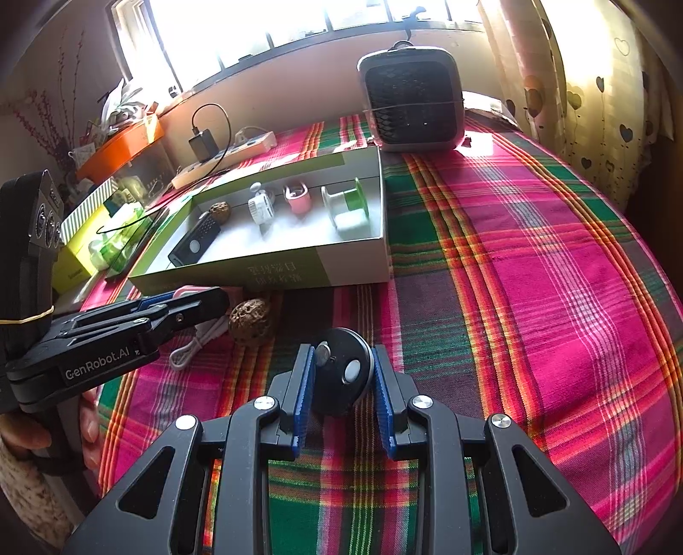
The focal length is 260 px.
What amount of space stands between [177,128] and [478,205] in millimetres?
764

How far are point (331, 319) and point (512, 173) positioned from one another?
24.4 centimetres

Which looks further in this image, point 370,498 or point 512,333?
point 512,333

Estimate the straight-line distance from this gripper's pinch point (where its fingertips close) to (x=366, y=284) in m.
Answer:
0.056

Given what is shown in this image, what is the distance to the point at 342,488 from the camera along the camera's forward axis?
0.092m

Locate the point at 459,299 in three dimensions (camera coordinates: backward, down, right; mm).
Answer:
(-142, 8, 70)

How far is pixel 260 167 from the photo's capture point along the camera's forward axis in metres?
0.378

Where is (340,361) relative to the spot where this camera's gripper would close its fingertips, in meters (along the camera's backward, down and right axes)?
(0.017, -0.004, -0.001)

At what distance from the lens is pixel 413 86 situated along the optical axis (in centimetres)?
21.5

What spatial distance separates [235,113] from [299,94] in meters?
0.171

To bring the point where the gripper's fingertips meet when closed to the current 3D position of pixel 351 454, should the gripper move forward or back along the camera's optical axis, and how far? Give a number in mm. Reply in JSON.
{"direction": "back", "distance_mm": 26}

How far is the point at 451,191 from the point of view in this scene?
214 millimetres

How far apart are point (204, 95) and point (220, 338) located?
66.9cm

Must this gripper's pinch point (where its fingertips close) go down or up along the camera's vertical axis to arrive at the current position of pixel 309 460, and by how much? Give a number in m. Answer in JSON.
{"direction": "down", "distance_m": 0.046}

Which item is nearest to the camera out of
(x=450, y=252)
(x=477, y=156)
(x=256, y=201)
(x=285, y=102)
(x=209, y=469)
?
(x=209, y=469)

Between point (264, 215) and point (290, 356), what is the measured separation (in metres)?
0.147

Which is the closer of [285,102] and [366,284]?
[366,284]

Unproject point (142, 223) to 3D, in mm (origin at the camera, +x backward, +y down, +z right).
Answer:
(-381, -117, -369)

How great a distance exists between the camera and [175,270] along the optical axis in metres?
0.177

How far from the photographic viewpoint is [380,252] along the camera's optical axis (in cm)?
14.4

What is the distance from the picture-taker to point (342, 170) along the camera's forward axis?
25.2 centimetres

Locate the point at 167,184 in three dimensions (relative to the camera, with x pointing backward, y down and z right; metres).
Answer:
(-0.580, -0.284, -0.480)

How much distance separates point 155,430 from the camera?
12.8 cm

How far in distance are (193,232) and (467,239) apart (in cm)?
24.9

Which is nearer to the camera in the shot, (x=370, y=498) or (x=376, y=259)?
(x=370, y=498)

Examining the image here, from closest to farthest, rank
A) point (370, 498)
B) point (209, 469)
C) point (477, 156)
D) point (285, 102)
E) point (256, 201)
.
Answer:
point (209, 469) → point (370, 498) → point (256, 201) → point (477, 156) → point (285, 102)

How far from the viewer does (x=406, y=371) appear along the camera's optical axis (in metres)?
0.124
